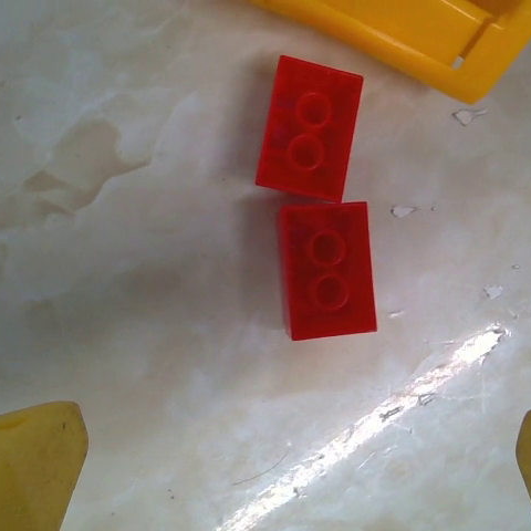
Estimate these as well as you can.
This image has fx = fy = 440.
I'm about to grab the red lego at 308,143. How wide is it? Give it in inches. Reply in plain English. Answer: A grasp on the red lego at 308,143 requires a jaw opening of about 1.2 inches.
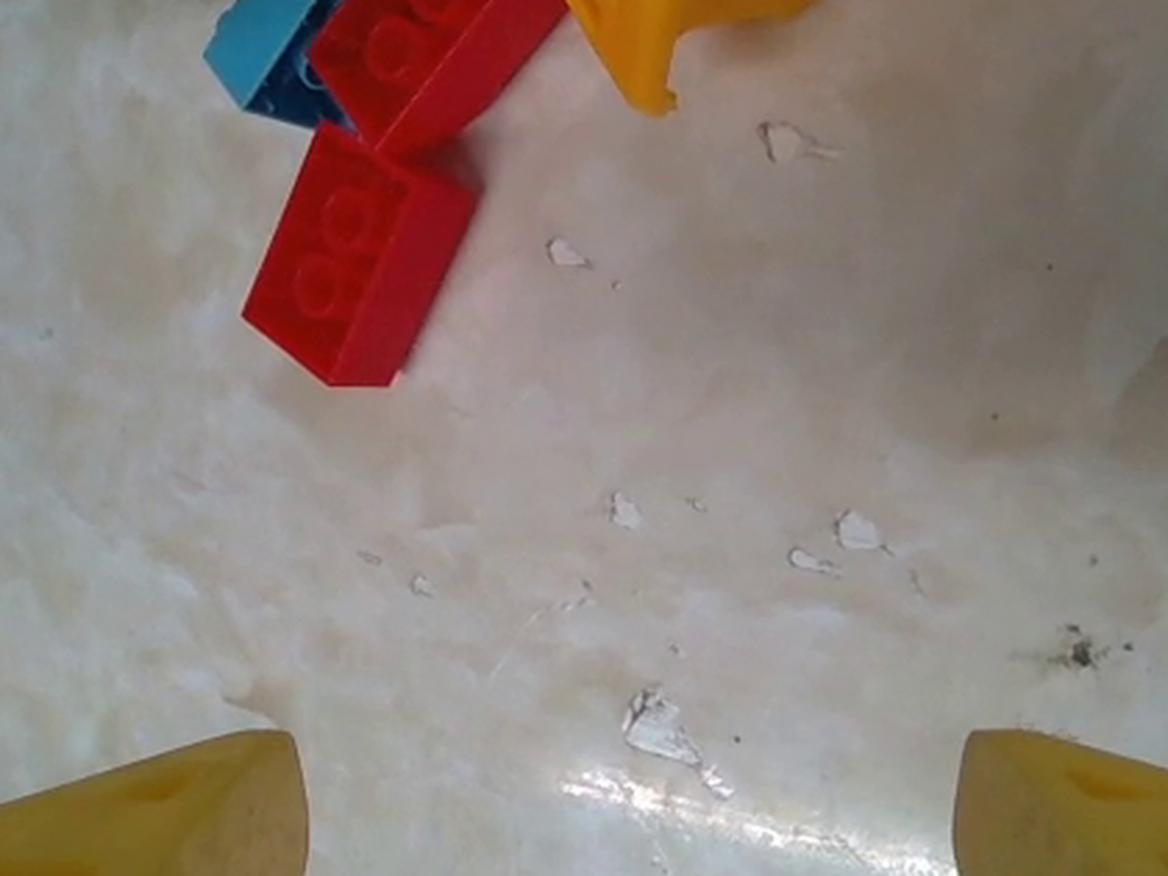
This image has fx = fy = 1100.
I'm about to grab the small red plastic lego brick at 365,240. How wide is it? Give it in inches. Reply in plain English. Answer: A grasp on the small red plastic lego brick at 365,240 requires a jaw opening of about 1.4 inches.
